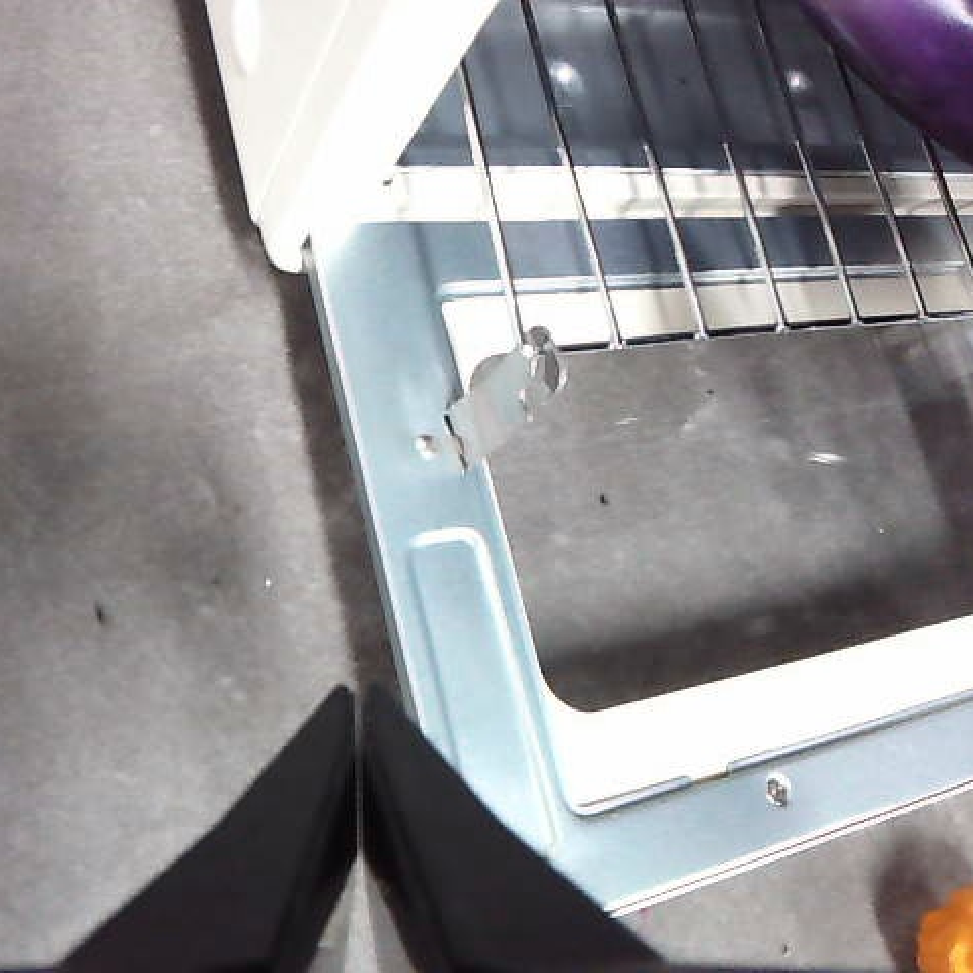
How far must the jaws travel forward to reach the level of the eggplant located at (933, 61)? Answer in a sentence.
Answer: Depth-wise, along the approach, the eggplant located at (933, 61) lies in front of the fingers by 17.5 cm.
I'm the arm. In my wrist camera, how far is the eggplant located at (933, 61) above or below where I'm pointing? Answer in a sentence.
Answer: Measured in the wrist cam image, the eggplant located at (933, 61)'s vertical distance from the end effector's aim line is 9.2 cm up.
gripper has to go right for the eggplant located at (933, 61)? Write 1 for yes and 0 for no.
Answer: 1
